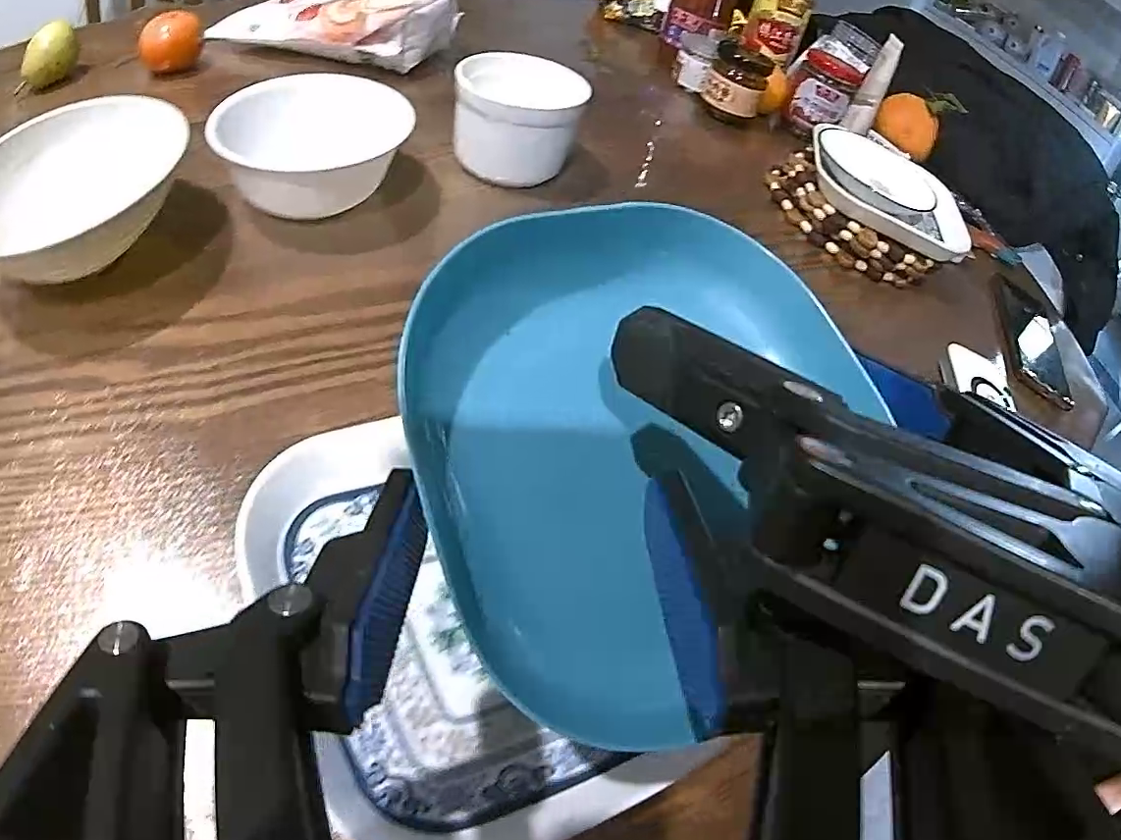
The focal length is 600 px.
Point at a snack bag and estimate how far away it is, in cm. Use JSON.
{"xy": [346, 21], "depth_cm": 41.9}
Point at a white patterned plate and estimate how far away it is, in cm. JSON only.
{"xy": [437, 762], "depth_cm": 14.0}
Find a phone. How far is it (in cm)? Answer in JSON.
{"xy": [1035, 344], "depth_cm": 39.4}
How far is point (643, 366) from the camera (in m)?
0.118
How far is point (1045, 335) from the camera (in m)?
0.414
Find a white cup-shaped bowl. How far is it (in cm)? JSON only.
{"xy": [519, 114], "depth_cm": 32.0}
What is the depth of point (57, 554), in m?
0.151
